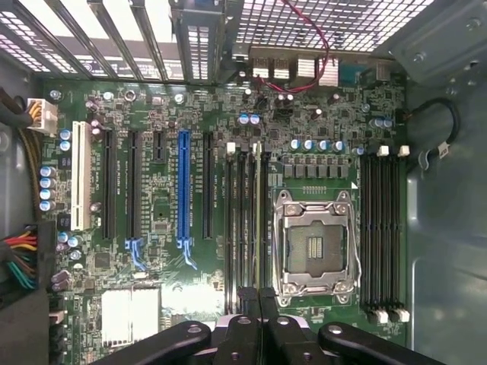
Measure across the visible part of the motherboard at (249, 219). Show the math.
Actual span ~ 30.6 cm
Edge pixels: (57, 223), (404, 217)
Span in pixels = sqrt((404 - 57)**2 + (223 - 217)**2) = 347 px
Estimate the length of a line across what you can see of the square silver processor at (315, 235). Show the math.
Actual span ~ 8.3 cm
Edge pixels: (314, 201), (317, 294)
Span in pixels = sqrt((317 - 314)**2 + (294 - 201)**2) = 93 px
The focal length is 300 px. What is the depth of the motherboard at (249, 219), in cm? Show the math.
Distance from the camera = focal length * actual span / span in pixels = 300 * 30.6 / 347 = 26.5 cm
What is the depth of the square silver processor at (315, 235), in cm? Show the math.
Distance from the camera = focal length * actual span / span in pixels = 300 * 8.3 / 93 = 26.8 cm
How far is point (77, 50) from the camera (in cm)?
20.1
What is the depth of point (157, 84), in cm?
26.0
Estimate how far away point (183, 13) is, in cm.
15.6
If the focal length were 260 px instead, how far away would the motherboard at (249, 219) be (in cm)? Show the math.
Distance from the camera = focal length * actual span / span in pixels = 260 * 30.6 / 347 = 22.9 cm
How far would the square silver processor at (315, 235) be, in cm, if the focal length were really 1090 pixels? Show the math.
Distance from the camera = focal length * actual span / span in pixels = 1090 * 8.3 / 93 = 97.3 cm
